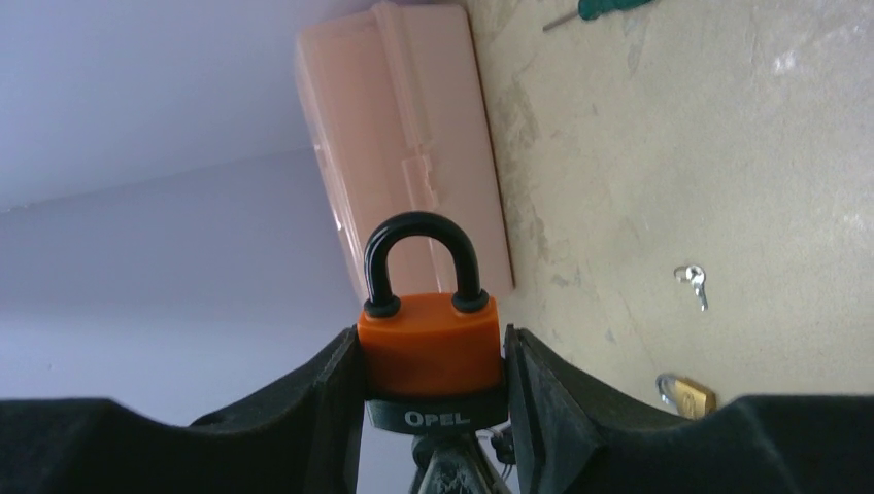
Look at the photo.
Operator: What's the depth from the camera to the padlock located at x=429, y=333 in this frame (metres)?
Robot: The camera is 0.128 m from the padlock located at x=429, y=333.
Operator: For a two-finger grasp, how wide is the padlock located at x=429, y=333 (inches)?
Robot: Something like 1.6 in.
